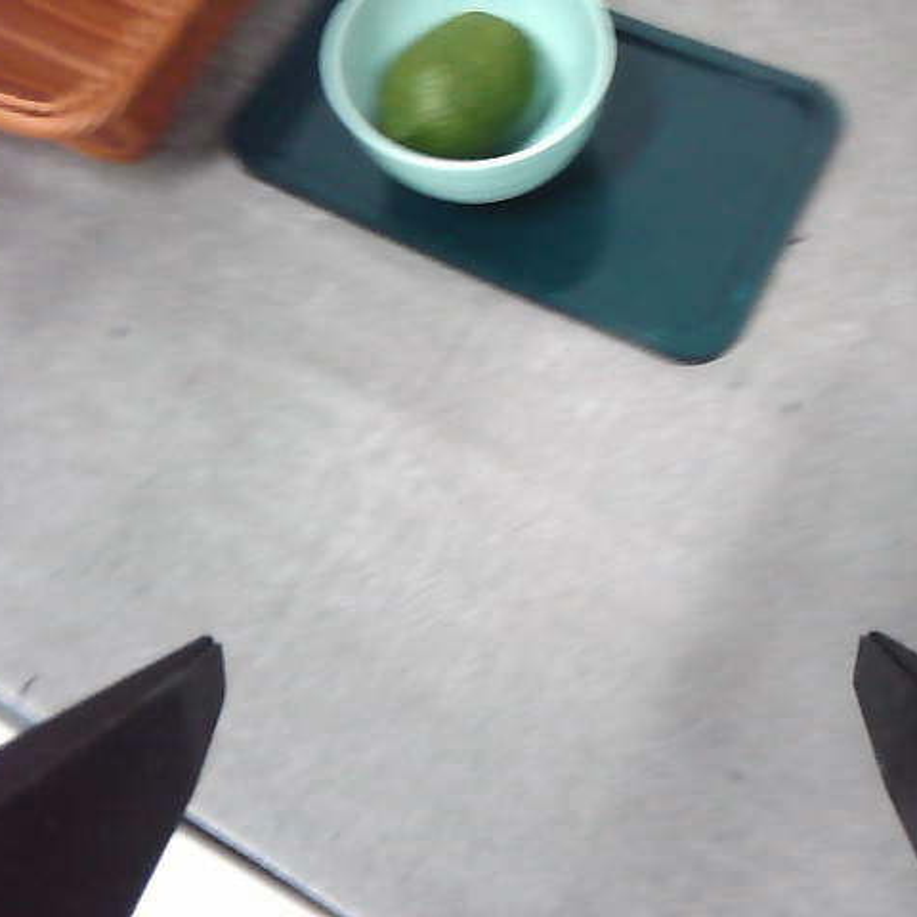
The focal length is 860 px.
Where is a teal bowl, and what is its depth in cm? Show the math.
Pixel: (572, 33)
Endpoints: (329, 101), (602, 101)
Size in pixels = 602 - 329 = 273 px
Actual size ≈ 11.3 cm
Distance from the camera = focal length · actual size / size in pixels = 860 · 11.3 / 273 = 35.6 cm
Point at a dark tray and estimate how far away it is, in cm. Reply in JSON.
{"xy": [652, 239], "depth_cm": 39.8}
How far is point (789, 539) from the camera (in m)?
0.348
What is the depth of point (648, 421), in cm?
36.9
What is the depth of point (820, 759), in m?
0.318
